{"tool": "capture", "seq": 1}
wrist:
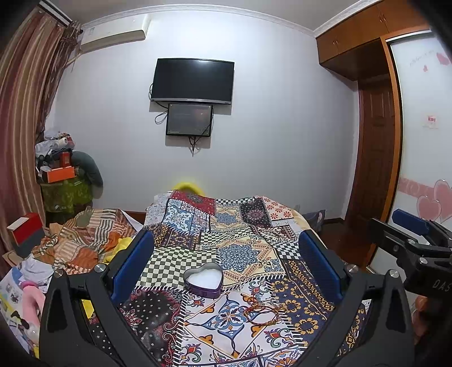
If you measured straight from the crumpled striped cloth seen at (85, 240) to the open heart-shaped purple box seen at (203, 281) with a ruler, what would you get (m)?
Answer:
0.79
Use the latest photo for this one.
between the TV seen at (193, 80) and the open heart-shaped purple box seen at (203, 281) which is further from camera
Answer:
TV
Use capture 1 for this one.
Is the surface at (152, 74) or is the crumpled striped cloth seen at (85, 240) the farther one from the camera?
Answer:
surface at (152, 74)
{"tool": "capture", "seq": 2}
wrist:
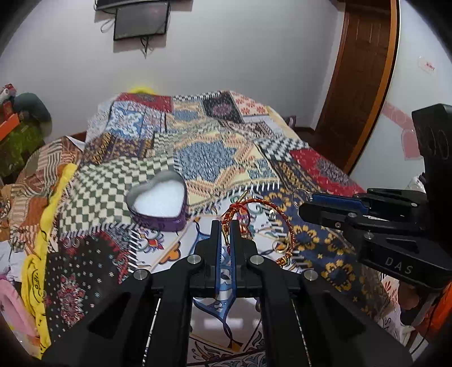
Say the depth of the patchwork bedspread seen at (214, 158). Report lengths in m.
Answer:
0.35
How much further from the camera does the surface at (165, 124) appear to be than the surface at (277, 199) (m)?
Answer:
0.29
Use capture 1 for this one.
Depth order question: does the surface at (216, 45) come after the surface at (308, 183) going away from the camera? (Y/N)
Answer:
N
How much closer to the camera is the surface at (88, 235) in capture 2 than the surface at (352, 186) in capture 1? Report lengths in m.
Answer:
1.66
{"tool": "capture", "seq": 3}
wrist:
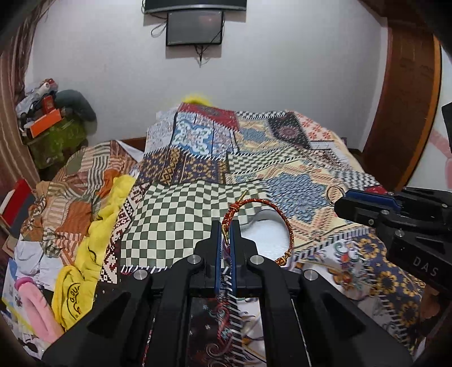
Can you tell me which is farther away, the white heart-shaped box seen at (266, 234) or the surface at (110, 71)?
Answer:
surface at (110, 71)
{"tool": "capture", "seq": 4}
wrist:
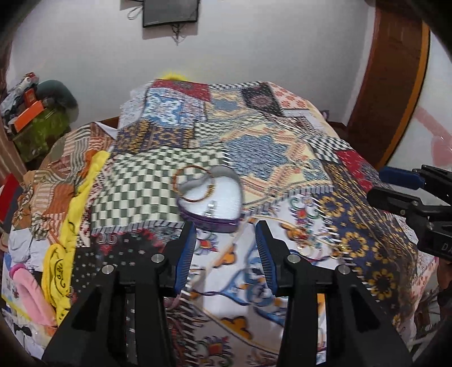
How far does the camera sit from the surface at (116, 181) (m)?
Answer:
0.27
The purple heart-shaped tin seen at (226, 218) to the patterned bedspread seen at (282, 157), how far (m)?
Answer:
0.17
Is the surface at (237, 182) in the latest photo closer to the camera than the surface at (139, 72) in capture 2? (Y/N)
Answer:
Y
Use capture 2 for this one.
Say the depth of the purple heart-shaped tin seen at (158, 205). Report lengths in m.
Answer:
0.24
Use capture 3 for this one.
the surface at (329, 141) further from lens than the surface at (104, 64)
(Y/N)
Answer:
N
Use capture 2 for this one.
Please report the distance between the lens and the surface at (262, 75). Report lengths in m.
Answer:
1.41
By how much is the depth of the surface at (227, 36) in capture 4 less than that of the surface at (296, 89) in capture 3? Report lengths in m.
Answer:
0.30
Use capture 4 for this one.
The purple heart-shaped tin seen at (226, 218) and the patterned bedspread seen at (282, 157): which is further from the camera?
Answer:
patterned bedspread
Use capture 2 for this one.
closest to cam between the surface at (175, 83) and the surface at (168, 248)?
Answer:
surface at (168, 248)
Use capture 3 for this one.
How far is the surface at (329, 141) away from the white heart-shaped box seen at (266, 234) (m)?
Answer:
0.60
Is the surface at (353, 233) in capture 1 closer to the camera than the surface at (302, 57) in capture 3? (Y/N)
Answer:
N
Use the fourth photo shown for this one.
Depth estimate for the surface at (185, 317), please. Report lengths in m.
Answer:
0.14
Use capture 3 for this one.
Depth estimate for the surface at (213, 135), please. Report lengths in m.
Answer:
0.53
